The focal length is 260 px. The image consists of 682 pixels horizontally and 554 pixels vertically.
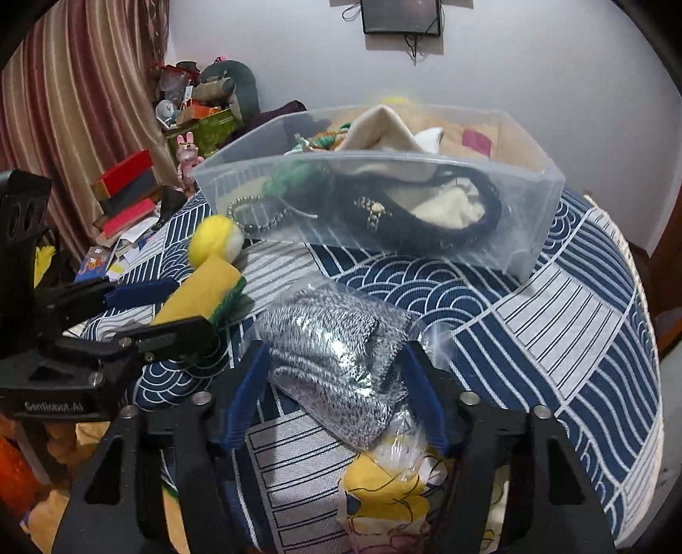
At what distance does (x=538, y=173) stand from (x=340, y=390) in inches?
5.31

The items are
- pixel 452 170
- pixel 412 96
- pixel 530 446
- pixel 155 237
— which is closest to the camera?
pixel 530 446

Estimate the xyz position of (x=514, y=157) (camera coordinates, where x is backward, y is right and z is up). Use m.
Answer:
(-0.152, 0.141, 0.097)

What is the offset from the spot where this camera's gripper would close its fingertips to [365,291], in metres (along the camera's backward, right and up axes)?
(-0.028, 0.018, 0.031)

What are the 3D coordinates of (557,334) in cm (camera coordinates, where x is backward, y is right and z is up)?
(-10.9, 12.9, -3.0)

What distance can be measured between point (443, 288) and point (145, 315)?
23.1 centimetres

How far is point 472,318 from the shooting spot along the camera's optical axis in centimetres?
13.0

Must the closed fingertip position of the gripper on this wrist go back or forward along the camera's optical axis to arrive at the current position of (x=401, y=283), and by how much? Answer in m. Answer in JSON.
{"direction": "forward", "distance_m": 0.027}

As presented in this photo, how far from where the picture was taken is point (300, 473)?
93 millimetres

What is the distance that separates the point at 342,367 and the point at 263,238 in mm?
143

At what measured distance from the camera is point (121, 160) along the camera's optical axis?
1.155 meters

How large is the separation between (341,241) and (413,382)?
0.115m

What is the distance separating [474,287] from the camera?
14.3 cm

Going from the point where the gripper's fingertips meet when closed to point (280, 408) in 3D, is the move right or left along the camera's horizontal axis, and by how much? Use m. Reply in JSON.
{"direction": "left", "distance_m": 0.027}

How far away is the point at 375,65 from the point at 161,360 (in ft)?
5.192

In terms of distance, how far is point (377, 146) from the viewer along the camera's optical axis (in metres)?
0.165

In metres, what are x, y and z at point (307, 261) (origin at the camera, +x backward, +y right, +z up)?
(-0.185, -0.018, 0.015)

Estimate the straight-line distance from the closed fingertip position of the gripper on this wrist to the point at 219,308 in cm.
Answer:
7.4

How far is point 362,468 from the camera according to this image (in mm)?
77

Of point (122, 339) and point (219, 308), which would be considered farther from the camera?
point (219, 308)

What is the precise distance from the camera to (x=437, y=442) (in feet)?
0.213

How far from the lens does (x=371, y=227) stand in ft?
0.531

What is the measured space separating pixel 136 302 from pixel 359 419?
0.167m

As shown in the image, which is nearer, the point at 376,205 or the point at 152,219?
the point at 376,205

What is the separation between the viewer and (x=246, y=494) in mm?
86

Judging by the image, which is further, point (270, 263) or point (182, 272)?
point (182, 272)

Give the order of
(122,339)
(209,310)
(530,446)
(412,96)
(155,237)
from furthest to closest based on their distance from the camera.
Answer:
(412,96), (155,237), (209,310), (122,339), (530,446)
